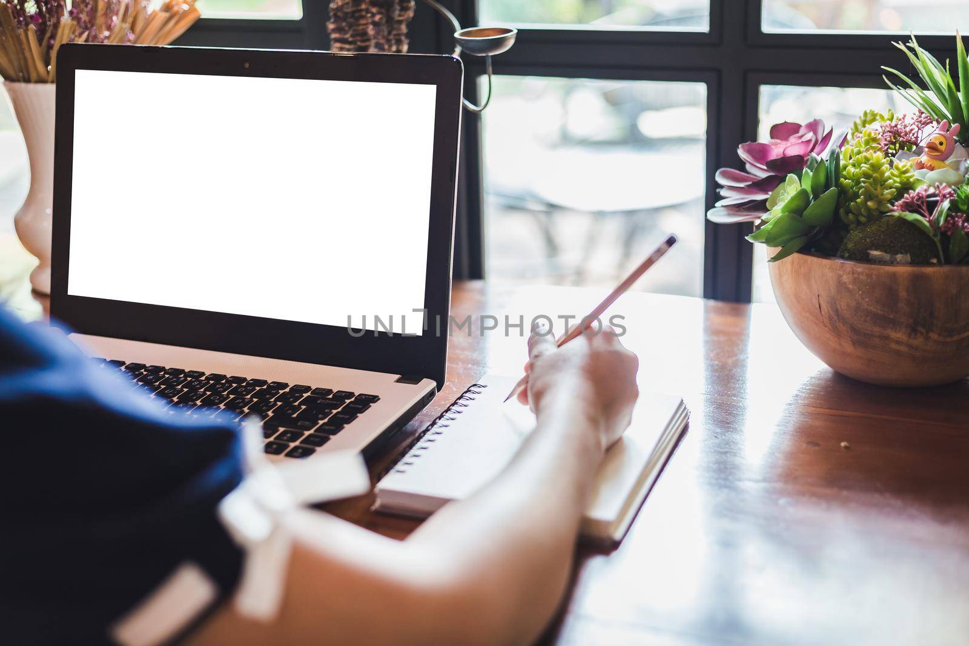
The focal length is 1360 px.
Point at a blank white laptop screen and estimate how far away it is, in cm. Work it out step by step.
Pixel: (254, 195)
Endpoints: (74, 177), (429, 212)
Apparent size = √((429 − 74)² + (212 − 177)²) = 357 px
Physical size ≈ 25.1 cm
Depth = focal length × physical size / apparent size = 1360 × 25.1 / 357 = 95.6 cm
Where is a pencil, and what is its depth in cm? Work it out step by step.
Pixel: (605, 303)
Endpoints: (505, 398), (676, 237)
Apparent size = √((676 − 505)² + (398 − 237)²) = 235 px
Physical size ≈ 15.4 cm
Depth = focal length × physical size / apparent size = 1360 × 15.4 / 235 = 89.1 cm
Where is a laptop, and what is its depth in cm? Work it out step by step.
Pixel: (260, 234)
Endpoints: (59, 88), (443, 364)
Apparent size = √((443 − 59)² + (364 − 88)²) = 473 px
Physical size ≈ 33.1 cm
Depth = focal length × physical size / apparent size = 1360 × 33.1 / 473 = 95.2 cm
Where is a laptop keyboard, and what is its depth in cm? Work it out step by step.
Pixel: (253, 396)
Endpoints: (94, 359), (350, 423)
Apparent size = √((350 − 94)² + (423 − 359)²) = 264 px
Physical size ≈ 17.4 cm
Depth = focal length × physical size / apparent size = 1360 × 17.4 / 264 = 89.6 cm
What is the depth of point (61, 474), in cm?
60.7
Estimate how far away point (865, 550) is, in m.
0.768
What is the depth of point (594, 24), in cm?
129.6
